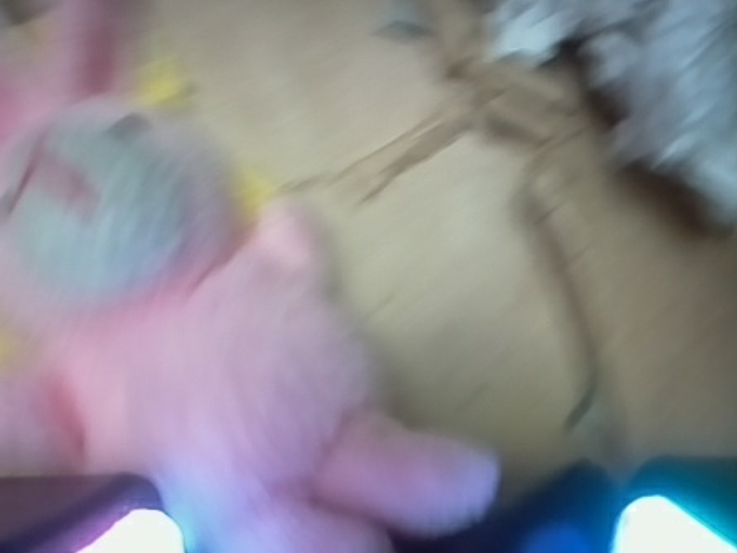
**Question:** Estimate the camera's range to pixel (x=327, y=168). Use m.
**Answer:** It's about 0.070 m away.

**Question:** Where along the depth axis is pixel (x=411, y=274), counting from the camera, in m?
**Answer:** The depth is 0.071 m.

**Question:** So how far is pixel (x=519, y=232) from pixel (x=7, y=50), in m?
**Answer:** ~0.070 m

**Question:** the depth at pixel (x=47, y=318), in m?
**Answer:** I'd estimate 0.066 m.

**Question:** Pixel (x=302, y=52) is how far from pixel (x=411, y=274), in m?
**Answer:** Close to 0.031 m.

